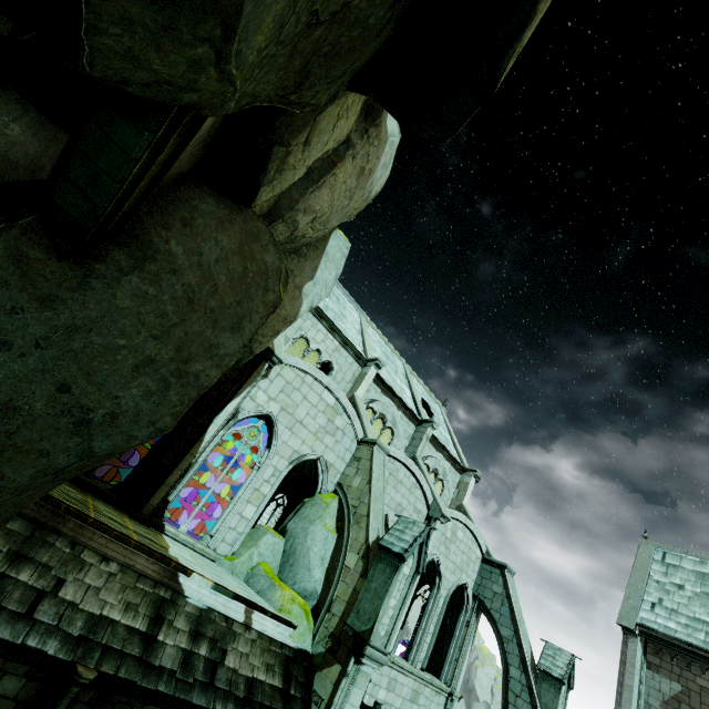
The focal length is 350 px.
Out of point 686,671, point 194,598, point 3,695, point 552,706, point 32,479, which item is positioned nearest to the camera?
point 32,479

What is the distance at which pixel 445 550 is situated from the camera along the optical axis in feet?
60.8

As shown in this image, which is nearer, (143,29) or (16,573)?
(143,29)

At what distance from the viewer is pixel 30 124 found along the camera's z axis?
3.89 metres

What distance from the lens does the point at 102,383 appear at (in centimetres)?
462

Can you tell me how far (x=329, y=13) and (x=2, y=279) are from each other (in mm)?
3800

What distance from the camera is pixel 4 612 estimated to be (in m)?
5.86

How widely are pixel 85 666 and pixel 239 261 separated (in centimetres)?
759

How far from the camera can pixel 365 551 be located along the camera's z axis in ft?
37.3

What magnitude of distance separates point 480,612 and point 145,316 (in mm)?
22189

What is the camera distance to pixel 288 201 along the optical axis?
7.26m

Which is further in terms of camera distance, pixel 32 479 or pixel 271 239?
pixel 271 239

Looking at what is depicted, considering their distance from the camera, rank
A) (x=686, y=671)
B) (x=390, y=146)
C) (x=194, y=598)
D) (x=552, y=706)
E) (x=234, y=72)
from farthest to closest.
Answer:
(x=686, y=671) → (x=552, y=706) → (x=390, y=146) → (x=194, y=598) → (x=234, y=72)

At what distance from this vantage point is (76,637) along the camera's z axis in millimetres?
6395

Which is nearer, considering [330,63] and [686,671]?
[330,63]

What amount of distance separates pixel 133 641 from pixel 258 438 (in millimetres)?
6602

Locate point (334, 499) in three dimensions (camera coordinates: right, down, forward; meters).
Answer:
(-0.80, 5.65, 13.86)

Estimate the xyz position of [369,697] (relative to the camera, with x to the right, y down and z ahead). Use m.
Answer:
(0.61, 13.96, 14.43)

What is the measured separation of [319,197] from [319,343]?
1138 centimetres

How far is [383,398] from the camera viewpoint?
70.3 ft

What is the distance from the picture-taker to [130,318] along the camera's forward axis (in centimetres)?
454

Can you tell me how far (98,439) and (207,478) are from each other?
38612 mm

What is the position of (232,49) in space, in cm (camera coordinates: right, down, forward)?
(-74, -185, 215)
